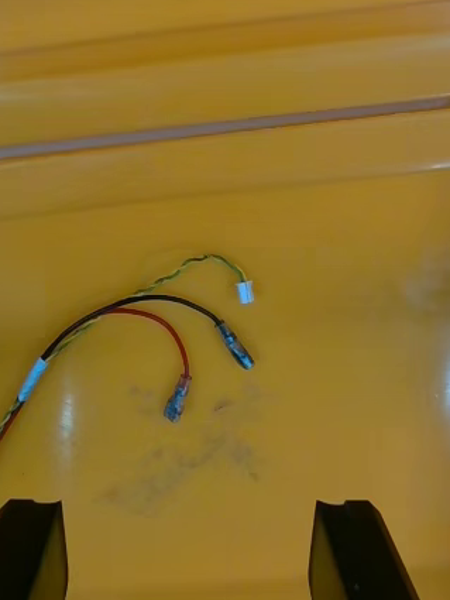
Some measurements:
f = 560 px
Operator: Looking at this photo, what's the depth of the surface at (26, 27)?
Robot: 17.0 cm
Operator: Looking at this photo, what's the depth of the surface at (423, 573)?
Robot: 30.0 cm
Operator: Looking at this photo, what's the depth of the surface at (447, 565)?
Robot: 29.8 cm
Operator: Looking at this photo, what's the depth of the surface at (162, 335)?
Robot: 22.8 cm
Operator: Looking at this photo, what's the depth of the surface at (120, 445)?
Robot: 25.5 cm
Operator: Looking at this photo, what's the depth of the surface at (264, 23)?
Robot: 17.2 cm
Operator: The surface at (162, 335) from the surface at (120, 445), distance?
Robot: 6.1 cm
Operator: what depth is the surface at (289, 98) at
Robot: 12.4 cm
